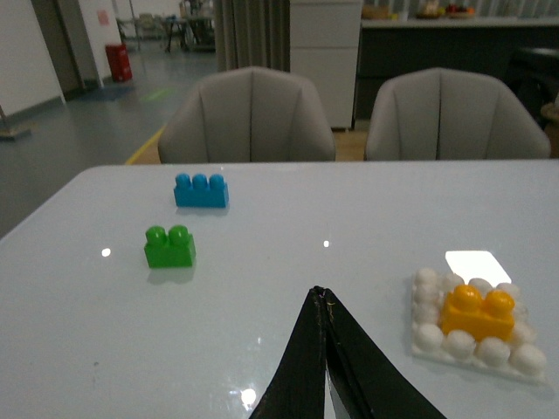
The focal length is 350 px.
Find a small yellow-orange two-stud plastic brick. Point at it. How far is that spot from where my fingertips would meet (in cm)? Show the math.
Where the fingertips would meet: at (309, 288), depth ≈ 10.2 cm
Small yellow-orange two-stud plastic brick: at (486, 318), depth ≈ 36.4 cm
Forward = object depth - fingertip depth = 36.4 - 10.2 = 26.2 cm
Right of the fingertips ≈ 20.9 cm
Down from the fingertips ≈ 8.8 cm
Straight-line distance = √(forward² + right² + down²) = √(26.2² + 20.9² + 8.8²) = 34.7 cm
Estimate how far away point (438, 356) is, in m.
0.37
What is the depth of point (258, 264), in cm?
52.0
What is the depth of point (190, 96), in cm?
100.0
